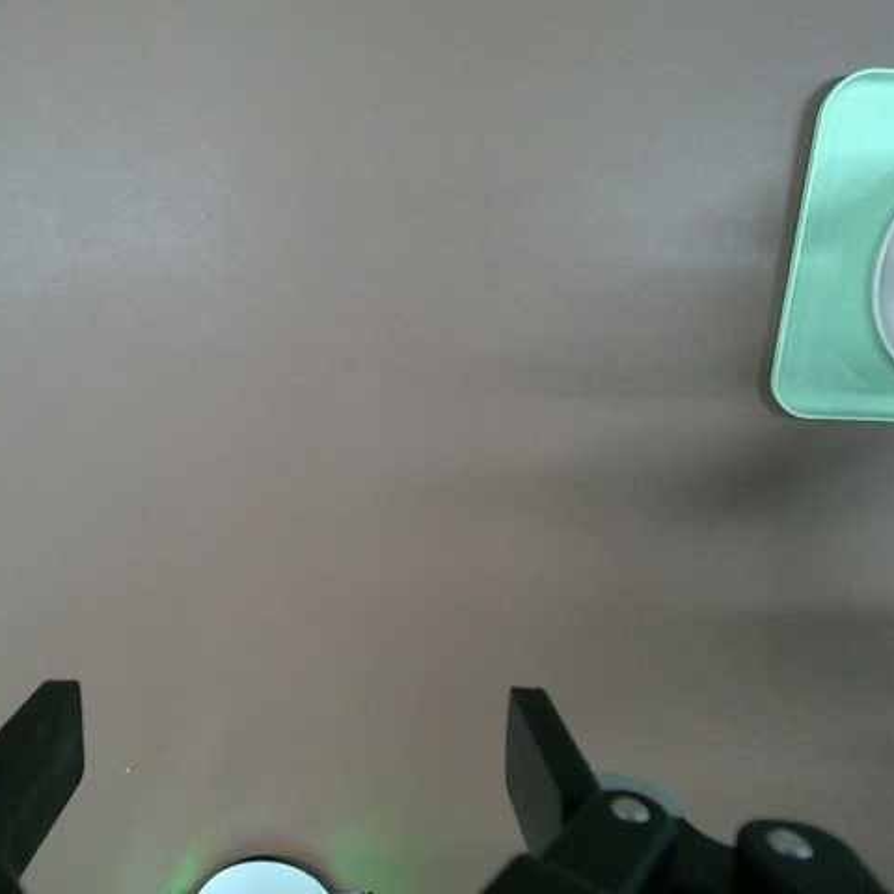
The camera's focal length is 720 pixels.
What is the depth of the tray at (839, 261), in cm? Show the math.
Physical size ≈ 26.7 cm
Edges: (850, 75), (850, 419)
Size in pixels = 419 - 75 = 344 px
Distance = focal length × physical size / size in pixels = 720 × 26.7 / 344 = 55.9 cm
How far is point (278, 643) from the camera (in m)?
0.651
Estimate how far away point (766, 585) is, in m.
0.638
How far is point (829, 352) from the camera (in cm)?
58.8
